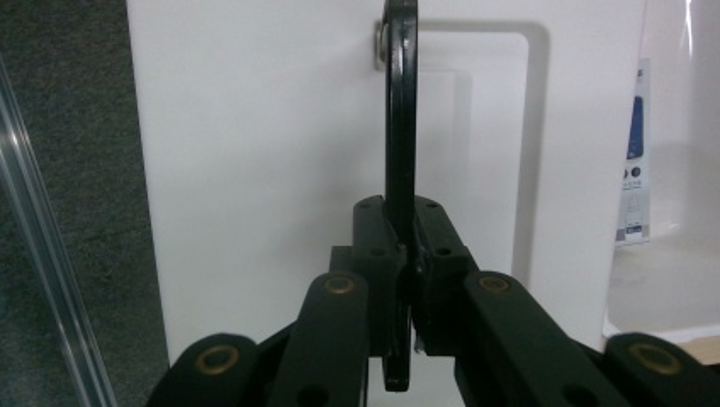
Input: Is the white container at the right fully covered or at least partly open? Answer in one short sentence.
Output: It is at least partly open.
Input: In this image, is the white box lid at (253, 170) over 9cm away from the camera? (yes/no)
Output: yes
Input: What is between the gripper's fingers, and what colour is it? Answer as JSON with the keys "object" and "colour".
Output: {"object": "thin bar", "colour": "black"}
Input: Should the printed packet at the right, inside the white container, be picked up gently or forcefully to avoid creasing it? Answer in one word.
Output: Gently
